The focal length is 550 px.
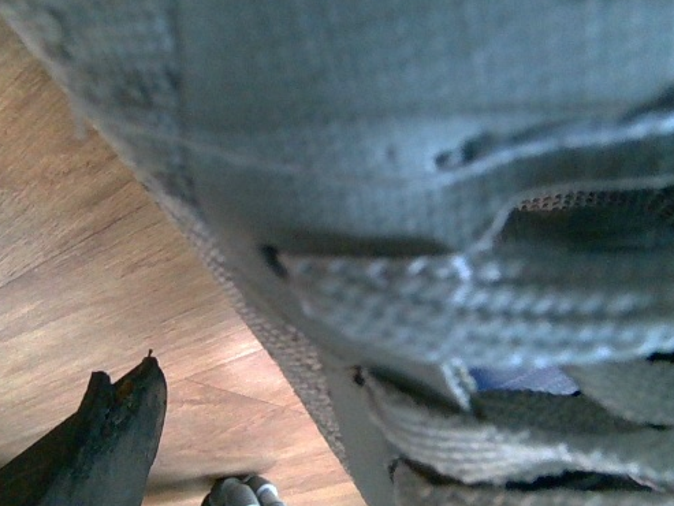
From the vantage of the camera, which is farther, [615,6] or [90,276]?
[90,276]

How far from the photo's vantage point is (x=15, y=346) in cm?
19.2

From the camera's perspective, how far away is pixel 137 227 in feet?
0.489

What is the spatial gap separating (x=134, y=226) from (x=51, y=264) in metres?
0.030

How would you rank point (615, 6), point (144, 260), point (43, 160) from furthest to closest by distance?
point (144, 260) > point (43, 160) > point (615, 6)

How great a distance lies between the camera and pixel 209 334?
0.213m

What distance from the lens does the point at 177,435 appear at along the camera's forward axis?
316mm

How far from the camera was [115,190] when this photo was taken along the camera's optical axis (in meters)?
0.135

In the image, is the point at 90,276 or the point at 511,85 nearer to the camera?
the point at 511,85

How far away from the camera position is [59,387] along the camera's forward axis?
23.1 cm

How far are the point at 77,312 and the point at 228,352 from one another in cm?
6.8

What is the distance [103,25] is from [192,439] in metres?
0.307

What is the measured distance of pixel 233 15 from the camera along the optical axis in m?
0.055

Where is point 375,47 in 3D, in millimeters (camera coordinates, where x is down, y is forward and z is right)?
(-20, 53, 4)

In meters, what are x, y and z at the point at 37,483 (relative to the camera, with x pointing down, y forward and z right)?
(0.028, 0.066, -0.037)

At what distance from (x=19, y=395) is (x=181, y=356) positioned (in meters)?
0.074

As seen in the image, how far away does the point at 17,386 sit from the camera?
0.728ft

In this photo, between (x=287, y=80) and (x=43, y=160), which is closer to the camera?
(x=287, y=80)

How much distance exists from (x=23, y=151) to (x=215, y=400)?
0.188 meters

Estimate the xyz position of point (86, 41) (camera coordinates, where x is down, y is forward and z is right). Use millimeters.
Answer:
(-24, 61, -28)

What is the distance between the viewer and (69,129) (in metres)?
0.116

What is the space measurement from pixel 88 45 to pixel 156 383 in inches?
2.29

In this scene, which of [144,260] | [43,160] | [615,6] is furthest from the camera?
[144,260]
